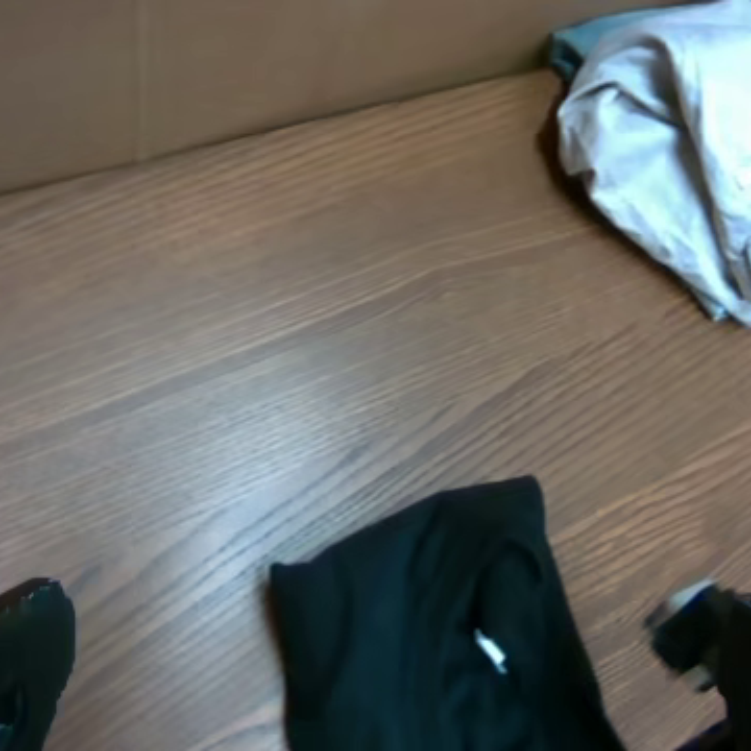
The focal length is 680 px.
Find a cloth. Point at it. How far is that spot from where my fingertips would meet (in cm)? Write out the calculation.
Where the fingertips would meet: pixel (395, 617), depth: about 9.5 cm
Cloth: pixel (432, 649), depth: about 44.2 cm
Forward = object depth - fingertip depth = 44.2 - 9.5 = 34.7 cm
Right of the fingertips: about 2.1 cm
Down from the fingertips: about 14.4 cm
Distance = sqrt(forward^2 + right^2 + down^2) = sqrt(34.7^2 + 2.1^2 + 14.4^2) = 37.6 cm
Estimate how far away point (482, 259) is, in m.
0.558
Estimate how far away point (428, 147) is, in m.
0.579
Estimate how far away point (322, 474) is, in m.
0.465
